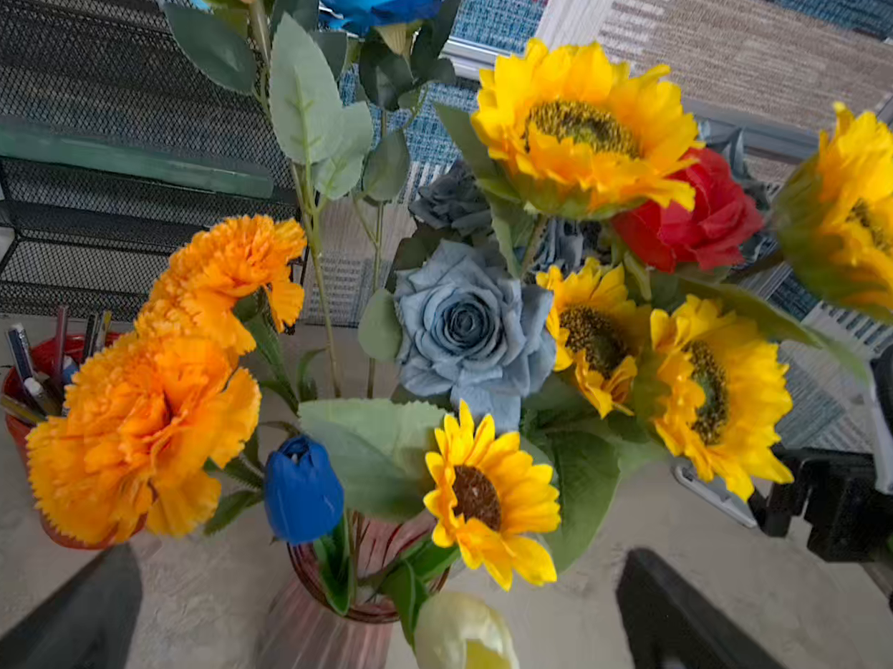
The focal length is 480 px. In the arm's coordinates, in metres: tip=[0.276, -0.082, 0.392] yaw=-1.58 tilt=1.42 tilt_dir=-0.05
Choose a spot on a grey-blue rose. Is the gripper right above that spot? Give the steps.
Grey-blue rose: at (475, 352)
Spot straight below the gripper: below the image
Offset right in the image ≈ 0.056 m
Offset up in the image ≈ 0.135 m
Image right, in the arm's axes = (cos(yaw), sin(yaw)) = (cos(-1.58), sin(-1.58)) = (-0.009, -1.000)
Image up, in the arm's axes = (-sin(yaw), cos(yaw)) = (1.000, -0.009)
Move = offset right × image right + offset up × image up = 0.056 × (-0.009, -1.000) + 0.135 × (1.000, -0.009) = (0.134, -0.057) m
Goal = tip + move = (0.276, -0.082) + (0.134, -0.057) = (0.410, -0.139) m
Distance to move = √(0.134² + (-0.057)²) = 0.146 m
Lined up (within 0.02 m)? 0.146 ≥ 0.02, so no
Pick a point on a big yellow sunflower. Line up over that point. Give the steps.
Big yellow sunflower: at (581, 155)
Spot straight below the gripper: below the image
Offset right in the image ≈ 0.056 m
Offset up in the image ≈ 0.119 m
Image right, in the arm's axes = (cos(yaw), sin(yaw)) = (cos(-1.58), sin(-1.58)) = (-0.009, -1.000)
Image up, in the arm's axes = (-sin(yaw), cos(yaw)) = (1.000, -0.009)
Move = offset right × image right + offset up × image up = 0.056 × (-0.009, -1.000) + 0.119 × (1.000, -0.009) = (0.118, -0.057) m
Goal = tip + move = (0.276, -0.082) + (0.118, -0.057) = (0.394, -0.139) m
Distance to move = √(0.118² + (-0.057)²) = 0.131 m
Already lined up (within 0.02 m)? 0.131 ≥ 0.02, so no
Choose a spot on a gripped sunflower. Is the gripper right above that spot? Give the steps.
Gripped sunflower: at (700, 414)
Spot straight below the gripper: below the image
Offset right in the image ≈ 0.165 m
Offset up in the image ≈ 0.111 m
Image right, in the arm's axes = (cos(yaw), sin(yaw)) = (cos(-1.58), sin(-1.58)) = (-0.009, -1.000)
Image up, in the arm's axes = (-sin(yaw), cos(yaw)) = (1.000, -0.009)
Move = offset right × image right + offset up × image up = 0.165 × (-0.009, -1.000) + 0.111 × (1.000, -0.009) = (0.110, -0.166) m
Goal = tip + move = (0.276, -0.082) + (0.110, -0.166) = (0.386, -0.248) m
Distance to move = √(0.110² + (-0.166)²) = 0.199 m
Lined up (within 0.02 m)? 0.199 ≥ 0.02, so no
